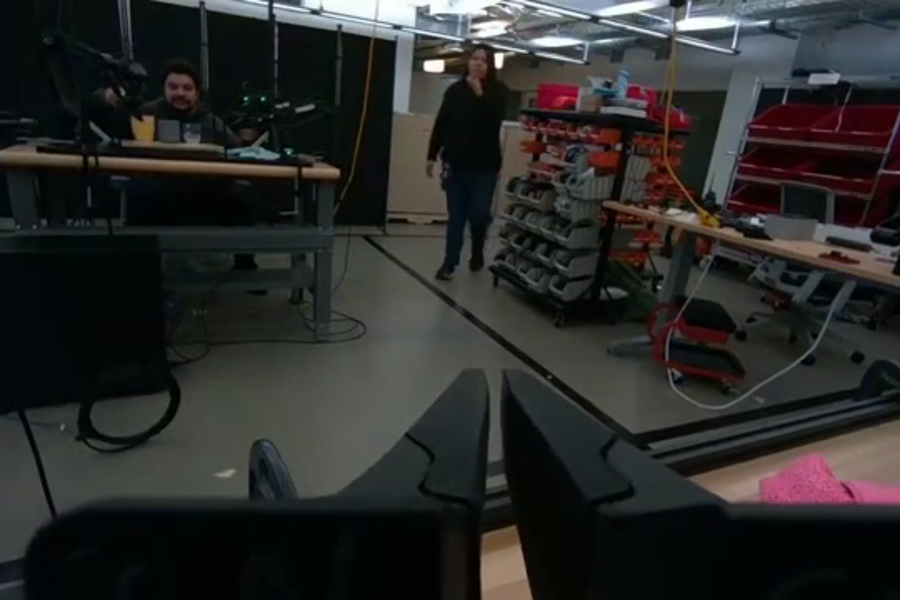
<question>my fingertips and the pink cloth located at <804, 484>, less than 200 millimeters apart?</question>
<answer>no</answer>
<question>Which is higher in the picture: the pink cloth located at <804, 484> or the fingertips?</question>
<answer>the fingertips</answer>
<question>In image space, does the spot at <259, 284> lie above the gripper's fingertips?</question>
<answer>yes</answer>
